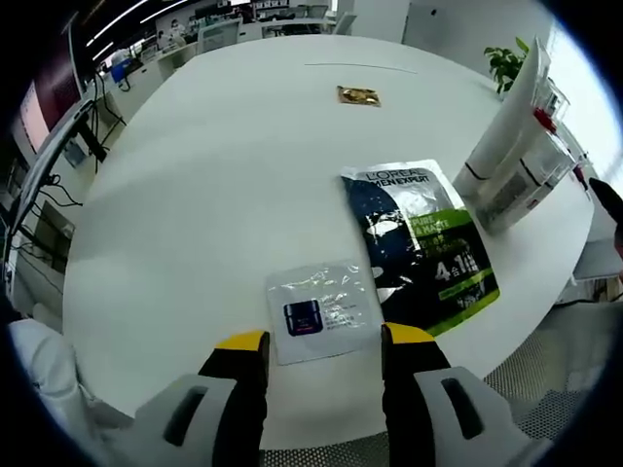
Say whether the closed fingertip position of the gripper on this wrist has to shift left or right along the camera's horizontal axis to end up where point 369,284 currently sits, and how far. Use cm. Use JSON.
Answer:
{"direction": "right", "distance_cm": 4.0}

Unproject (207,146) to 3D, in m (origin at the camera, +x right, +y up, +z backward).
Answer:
(-0.130, 0.104, -0.208)

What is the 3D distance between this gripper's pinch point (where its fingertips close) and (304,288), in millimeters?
19

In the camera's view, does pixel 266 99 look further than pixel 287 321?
Yes

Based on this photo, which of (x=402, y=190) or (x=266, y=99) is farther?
(x=266, y=99)

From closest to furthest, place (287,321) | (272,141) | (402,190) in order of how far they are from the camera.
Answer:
(287,321), (402,190), (272,141)

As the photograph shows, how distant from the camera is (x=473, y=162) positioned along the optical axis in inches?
5.67

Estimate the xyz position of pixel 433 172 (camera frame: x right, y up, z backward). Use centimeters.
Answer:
(12.3, 6.3, -18.3)

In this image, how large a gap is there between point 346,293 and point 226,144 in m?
0.203

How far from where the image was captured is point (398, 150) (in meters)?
0.203

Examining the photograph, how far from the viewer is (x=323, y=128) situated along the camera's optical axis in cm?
21.7

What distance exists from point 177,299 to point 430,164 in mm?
274

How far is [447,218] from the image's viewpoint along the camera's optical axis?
0.517 feet

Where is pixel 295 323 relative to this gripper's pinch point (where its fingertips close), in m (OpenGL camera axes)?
(-0.011, -0.009, -0.002)

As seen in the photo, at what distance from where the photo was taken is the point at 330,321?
127 millimetres

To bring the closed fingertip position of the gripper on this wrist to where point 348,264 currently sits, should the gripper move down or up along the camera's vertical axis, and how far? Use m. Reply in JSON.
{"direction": "up", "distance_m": 0.028}

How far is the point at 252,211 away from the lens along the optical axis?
0.165 meters

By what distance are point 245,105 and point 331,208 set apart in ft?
0.729

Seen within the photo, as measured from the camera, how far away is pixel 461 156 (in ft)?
0.685

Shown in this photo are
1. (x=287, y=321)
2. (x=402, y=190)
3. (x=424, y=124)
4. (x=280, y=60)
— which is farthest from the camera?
(x=280, y=60)

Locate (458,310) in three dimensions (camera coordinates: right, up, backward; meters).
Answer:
(0.113, -0.061, -0.125)

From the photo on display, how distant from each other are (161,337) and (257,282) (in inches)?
3.95

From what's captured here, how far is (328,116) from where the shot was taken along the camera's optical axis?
0.230 meters

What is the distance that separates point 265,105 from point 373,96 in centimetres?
16.8

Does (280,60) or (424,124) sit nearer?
(424,124)

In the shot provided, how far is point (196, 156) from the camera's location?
0.659 feet

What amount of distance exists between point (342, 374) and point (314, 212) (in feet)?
0.403
